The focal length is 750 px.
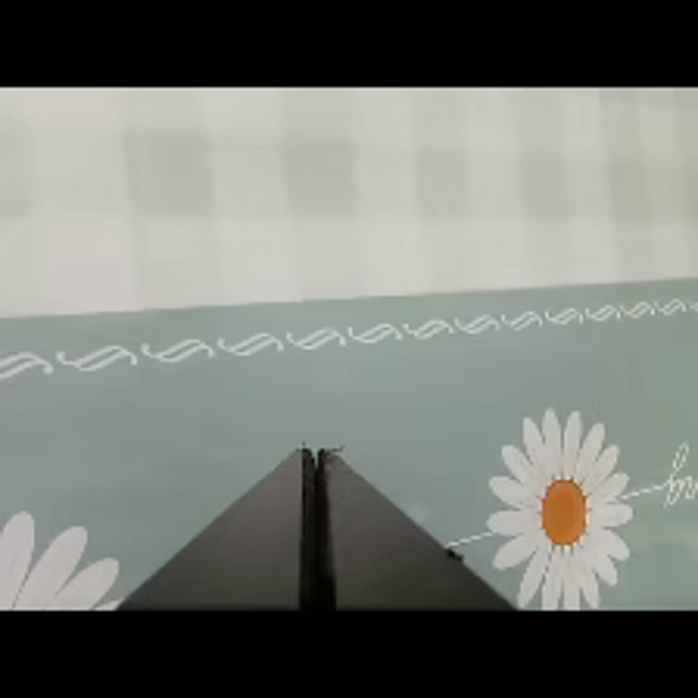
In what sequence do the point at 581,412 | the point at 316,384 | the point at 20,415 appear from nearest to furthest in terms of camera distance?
the point at 20,415
the point at 316,384
the point at 581,412

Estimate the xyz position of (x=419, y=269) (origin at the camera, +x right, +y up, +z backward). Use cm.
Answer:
(4.9, 4.8, -39.1)

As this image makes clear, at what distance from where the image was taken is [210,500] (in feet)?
1.064

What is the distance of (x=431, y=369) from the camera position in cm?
39.1

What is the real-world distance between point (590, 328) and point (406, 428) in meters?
0.151

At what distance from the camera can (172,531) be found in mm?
315

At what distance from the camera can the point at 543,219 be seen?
17.33 inches

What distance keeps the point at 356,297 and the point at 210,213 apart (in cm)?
8.4

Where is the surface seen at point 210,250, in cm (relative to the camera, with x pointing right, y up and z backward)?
(-5.1, 4.9, -33.3)

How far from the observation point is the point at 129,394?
1.017 ft

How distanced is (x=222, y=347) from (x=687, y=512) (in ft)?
1.110

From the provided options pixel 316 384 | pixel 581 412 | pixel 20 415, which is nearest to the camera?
pixel 20 415

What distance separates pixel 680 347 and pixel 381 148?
0.257m

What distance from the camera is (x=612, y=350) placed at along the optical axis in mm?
463

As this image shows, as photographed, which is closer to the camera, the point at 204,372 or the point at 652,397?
the point at 204,372

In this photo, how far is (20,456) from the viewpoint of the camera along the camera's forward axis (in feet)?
0.941

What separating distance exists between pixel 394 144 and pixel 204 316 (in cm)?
14.1

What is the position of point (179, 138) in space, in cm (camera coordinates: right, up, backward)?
(-6.4, 9.8, -32.8)

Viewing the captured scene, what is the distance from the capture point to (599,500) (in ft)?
1.470

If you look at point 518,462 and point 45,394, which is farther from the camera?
point 518,462

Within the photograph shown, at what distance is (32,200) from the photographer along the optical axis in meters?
0.295

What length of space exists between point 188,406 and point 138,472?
3.5cm

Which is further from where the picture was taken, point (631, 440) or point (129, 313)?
point (631, 440)
